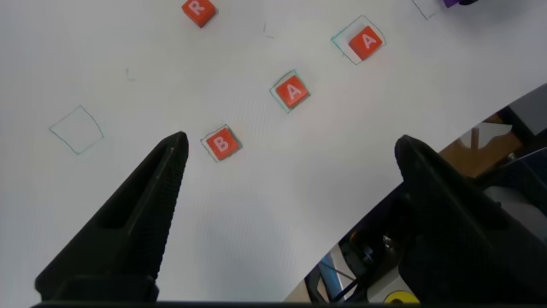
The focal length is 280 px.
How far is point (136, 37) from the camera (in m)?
0.35
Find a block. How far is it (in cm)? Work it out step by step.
Location: (367, 42)
Opposite edges: (358, 34), (373, 51)
Apparent size = √((373 - 358)² + (51 - 34)²) = 23 px
Physical size ≈ 3.0 cm
Distance from the camera = focal length · physical size / apparent size = 280 · 3.0 / 23 = 36.5 cm
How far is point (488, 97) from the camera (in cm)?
37.2
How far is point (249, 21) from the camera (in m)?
0.36
